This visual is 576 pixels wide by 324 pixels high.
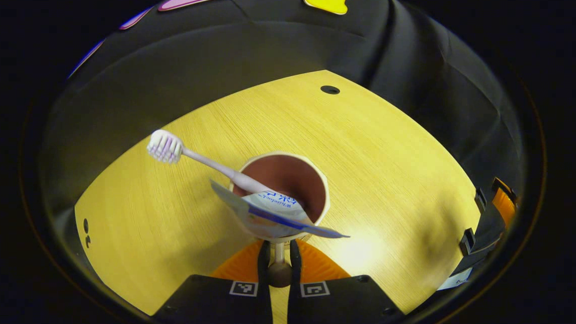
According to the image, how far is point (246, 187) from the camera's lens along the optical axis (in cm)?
11.6

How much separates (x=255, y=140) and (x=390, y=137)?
0.934 ft

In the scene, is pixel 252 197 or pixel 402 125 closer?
pixel 252 197

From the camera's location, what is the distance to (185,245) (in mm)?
164

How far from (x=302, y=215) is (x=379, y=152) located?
246 mm

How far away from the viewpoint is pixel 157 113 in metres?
0.237

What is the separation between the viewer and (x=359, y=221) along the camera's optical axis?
199 millimetres

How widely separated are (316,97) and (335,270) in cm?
38.6

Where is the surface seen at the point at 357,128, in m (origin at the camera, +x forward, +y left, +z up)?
(0.307, -0.145, 0.080)

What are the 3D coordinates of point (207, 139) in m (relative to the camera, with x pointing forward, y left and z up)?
(0.272, 0.149, 0.049)

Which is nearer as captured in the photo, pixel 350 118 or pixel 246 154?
pixel 246 154

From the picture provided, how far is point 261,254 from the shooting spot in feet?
0.317

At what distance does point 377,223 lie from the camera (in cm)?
19.7

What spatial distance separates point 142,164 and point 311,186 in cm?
33.6

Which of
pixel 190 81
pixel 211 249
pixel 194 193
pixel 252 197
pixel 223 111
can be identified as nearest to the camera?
pixel 252 197

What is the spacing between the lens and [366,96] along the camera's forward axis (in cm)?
39.6

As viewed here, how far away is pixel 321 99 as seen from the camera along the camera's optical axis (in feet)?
1.173

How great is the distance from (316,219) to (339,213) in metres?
0.120

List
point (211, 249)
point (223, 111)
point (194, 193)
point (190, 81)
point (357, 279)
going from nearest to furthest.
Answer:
point (357, 279), point (211, 249), point (194, 193), point (190, 81), point (223, 111)

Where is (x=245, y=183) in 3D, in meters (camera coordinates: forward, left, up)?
(0.115, 0.032, -0.018)

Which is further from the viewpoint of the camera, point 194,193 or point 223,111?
point 223,111

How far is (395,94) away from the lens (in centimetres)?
52.1

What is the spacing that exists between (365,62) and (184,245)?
812 millimetres
